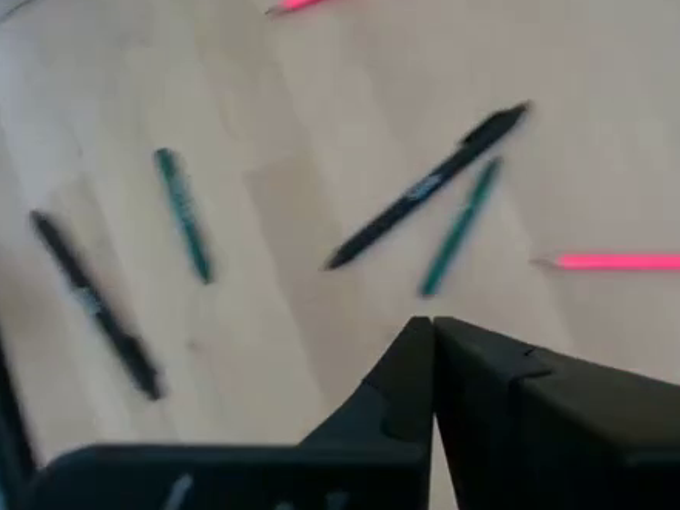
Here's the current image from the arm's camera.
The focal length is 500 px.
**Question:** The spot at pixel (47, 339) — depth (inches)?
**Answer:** 13.4 inches.

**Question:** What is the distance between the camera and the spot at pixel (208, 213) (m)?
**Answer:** 0.318 metres.

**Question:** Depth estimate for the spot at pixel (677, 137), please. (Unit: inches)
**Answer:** 10.2 inches.

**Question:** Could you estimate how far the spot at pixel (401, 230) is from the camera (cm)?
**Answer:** 29.0 centimetres.

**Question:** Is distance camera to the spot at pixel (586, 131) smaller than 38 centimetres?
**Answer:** Yes.

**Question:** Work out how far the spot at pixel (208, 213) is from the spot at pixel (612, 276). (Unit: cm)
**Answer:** 24.0 centimetres.

